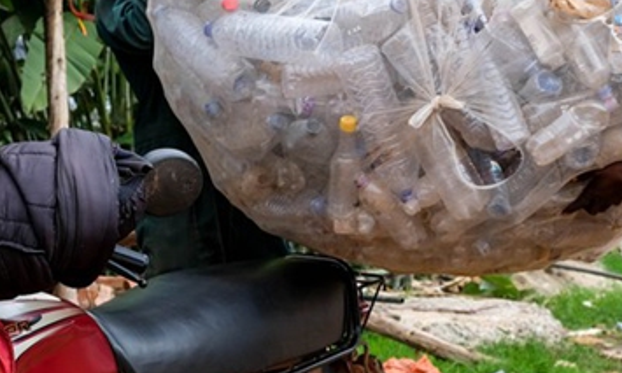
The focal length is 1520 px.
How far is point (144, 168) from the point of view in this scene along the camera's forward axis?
2842mm

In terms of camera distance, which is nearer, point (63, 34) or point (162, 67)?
point (162, 67)

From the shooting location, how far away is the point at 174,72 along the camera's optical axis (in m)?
3.31

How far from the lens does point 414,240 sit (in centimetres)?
321

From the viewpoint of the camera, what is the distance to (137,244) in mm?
4544

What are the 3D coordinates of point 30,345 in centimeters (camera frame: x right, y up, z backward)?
(-56, -32, -304)

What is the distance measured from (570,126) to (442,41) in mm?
304

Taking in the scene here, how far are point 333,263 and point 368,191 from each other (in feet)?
2.14

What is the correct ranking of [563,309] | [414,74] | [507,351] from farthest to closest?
[563,309] → [507,351] → [414,74]

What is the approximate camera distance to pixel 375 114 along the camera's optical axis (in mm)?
3033

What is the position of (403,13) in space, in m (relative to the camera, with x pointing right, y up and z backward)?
(0.18, 0.34, -2.98)

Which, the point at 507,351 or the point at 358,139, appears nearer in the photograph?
the point at 358,139

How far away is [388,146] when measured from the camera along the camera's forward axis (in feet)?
10.0

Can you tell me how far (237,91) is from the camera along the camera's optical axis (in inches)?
124

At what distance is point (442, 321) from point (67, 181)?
563 centimetres

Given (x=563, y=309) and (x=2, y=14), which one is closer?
(x=2, y=14)

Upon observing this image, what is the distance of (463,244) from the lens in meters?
3.22

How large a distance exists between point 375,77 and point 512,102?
274 millimetres

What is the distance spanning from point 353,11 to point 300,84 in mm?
185

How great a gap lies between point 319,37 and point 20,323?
841 mm

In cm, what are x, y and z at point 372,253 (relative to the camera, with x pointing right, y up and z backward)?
(13, -15, -334)

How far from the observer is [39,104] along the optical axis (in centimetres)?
600

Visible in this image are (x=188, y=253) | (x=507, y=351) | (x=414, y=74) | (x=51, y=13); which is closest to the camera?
(x=414, y=74)
